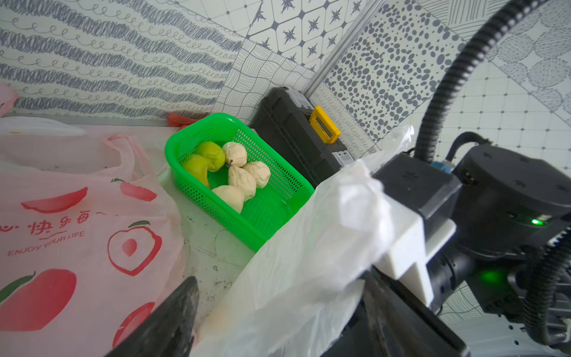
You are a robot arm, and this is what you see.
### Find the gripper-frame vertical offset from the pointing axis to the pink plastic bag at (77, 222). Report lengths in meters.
0.077 metres down.

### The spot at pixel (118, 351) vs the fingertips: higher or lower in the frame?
Lower.

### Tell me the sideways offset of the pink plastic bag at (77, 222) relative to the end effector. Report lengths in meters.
0.255 metres left.

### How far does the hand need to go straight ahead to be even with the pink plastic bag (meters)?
0.136 metres.

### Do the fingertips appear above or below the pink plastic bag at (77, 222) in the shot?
Below.

